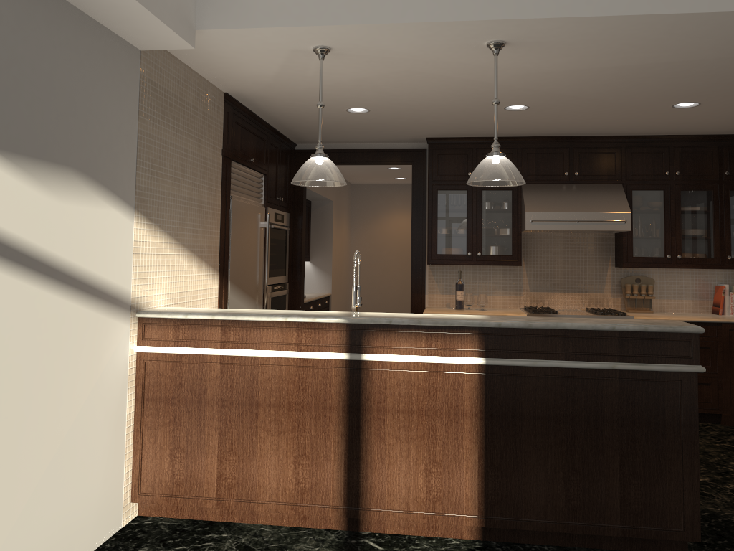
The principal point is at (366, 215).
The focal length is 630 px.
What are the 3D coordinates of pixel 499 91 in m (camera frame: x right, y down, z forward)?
(0.94, -0.88, 4.51)

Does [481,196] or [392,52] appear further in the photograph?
[481,196]

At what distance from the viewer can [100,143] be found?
302 cm

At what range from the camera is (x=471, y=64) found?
3.89m

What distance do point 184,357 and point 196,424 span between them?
352 millimetres

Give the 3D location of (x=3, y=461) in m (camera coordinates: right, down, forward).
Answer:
(-1.36, 0.92, 2.38)

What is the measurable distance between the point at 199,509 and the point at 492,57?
301 centimetres

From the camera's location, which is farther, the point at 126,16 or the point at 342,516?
the point at 342,516

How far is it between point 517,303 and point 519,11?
3.79m

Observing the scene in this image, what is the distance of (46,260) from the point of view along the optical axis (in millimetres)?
2620

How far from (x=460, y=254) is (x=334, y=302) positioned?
3.10m

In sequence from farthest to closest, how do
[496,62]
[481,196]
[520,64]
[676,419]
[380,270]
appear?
[380,270]
[481,196]
[520,64]
[496,62]
[676,419]

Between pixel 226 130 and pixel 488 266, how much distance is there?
3.07 meters

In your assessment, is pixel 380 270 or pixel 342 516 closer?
pixel 342 516

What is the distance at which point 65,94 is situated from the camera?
2.75m

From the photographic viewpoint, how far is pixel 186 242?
3.99 metres

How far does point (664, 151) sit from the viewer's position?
597 cm

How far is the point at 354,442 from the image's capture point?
3.20 metres

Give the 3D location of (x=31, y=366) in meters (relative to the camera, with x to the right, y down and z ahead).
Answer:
(-1.34, 0.60, 2.53)

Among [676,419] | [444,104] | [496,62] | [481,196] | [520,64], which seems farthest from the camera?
[481,196]

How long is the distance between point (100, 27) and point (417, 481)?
8.82ft

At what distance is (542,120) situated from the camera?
5.44 meters

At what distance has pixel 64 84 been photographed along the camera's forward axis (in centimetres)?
273
